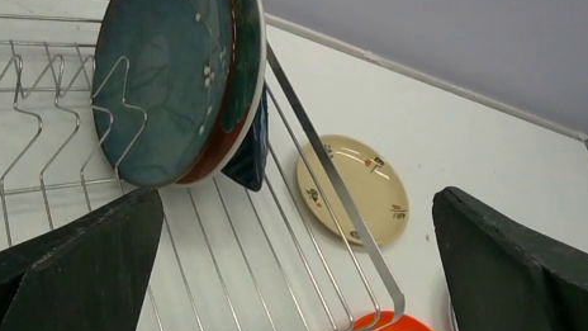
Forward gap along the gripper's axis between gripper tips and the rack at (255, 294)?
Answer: 9.5 centimeters
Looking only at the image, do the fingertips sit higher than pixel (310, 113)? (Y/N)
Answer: N
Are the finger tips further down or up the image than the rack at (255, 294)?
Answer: up
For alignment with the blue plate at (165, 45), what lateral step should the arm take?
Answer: 11.8 centimeters left
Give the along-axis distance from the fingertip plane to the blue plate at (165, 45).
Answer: 23.8 centimeters
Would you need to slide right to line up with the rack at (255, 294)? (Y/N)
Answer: N
